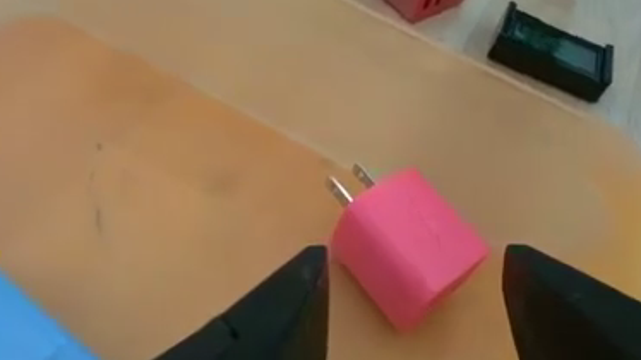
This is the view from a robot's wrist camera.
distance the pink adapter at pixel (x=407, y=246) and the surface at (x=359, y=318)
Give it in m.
0.035 meters

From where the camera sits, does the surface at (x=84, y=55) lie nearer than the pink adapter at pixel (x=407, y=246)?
no

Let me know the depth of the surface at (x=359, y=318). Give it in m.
0.188 meters

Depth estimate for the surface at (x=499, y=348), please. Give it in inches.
7.5 inches

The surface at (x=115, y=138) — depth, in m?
0.213 meters

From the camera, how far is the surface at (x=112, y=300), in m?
0.177 meters

